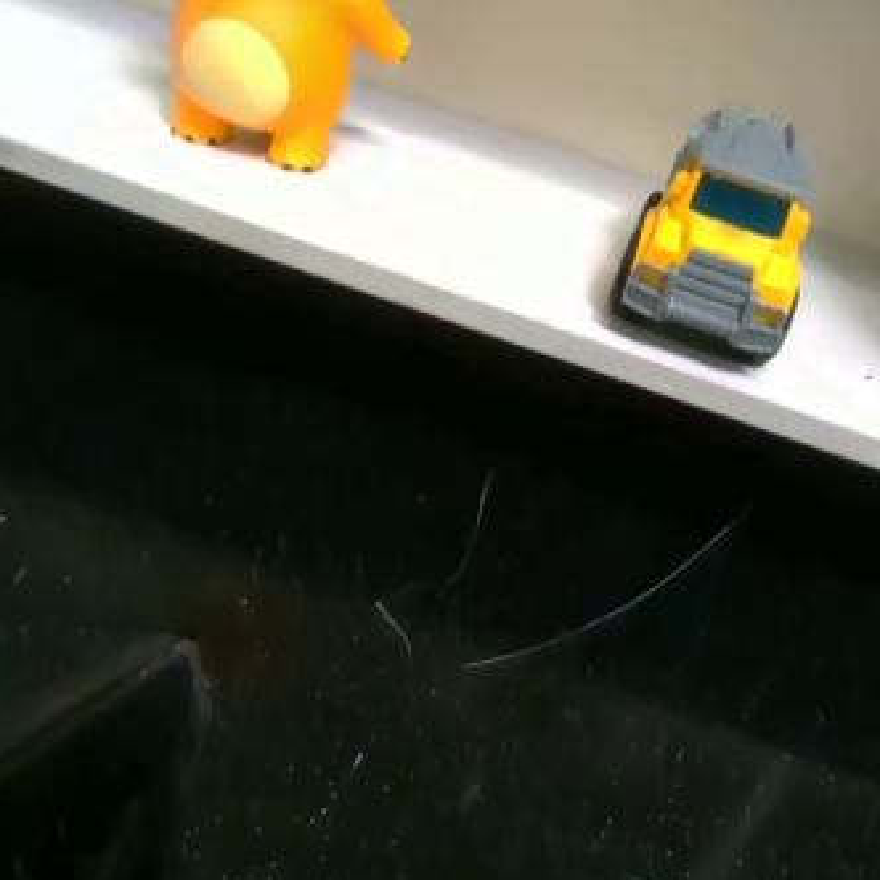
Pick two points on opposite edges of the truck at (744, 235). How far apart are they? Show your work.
Physical size ≈ 5.4 cm
Edges: (651, 201), (798, 256)
Size in pixels = √((798 − 651)² + (256 − 201)²) = 157 px
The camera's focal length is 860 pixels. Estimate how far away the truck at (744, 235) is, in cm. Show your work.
Depth = focal length × physical size / size in pixels = 860 × 5.4 / 157 = 29.6 cm
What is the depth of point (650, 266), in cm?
29.0
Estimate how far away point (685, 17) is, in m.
0.416
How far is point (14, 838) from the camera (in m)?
0.066
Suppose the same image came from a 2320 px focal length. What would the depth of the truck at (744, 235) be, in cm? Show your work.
Depth = focal length × physical size / size in pixels = 2320 × 5.4 / 157 = 79.8 cm
